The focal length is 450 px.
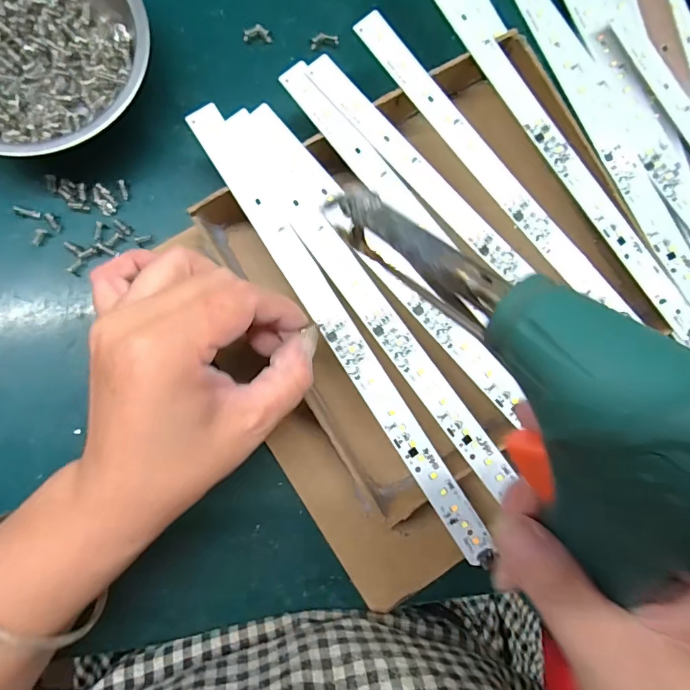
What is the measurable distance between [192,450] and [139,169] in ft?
0.635

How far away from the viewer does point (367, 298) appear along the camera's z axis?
246 millimetres

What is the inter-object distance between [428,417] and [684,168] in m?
0.232

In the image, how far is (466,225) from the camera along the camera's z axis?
253 mm

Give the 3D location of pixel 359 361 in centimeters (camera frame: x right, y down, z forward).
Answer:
(0.8, 0.9, 24.2)

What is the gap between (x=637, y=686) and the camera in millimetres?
131

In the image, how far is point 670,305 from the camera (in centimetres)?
25.6

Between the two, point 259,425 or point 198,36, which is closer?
point 259,425

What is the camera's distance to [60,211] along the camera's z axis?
27.1 cm

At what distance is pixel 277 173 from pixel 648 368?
0.674 ft

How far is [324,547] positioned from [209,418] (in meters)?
0.134

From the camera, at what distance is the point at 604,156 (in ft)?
0.965

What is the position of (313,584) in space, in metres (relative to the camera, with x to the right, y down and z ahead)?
(-0.018, 0.142, 0.265)

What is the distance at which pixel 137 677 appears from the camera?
23.3 cm

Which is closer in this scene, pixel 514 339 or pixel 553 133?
pixel 514 339

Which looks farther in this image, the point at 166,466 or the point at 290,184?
the point at 290,184

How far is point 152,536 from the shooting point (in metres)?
0.192

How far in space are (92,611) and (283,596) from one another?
0.099 metres

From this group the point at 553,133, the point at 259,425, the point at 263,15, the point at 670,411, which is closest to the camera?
the point at 670,411

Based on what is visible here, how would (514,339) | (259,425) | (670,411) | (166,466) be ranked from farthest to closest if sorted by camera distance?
(259,425) → (166,466) → (514,339) → (670,411)

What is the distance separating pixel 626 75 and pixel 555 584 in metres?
0.317

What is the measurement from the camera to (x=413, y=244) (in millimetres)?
158

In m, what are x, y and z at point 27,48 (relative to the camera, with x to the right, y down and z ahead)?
(-0.189, -0.176, 0.266)
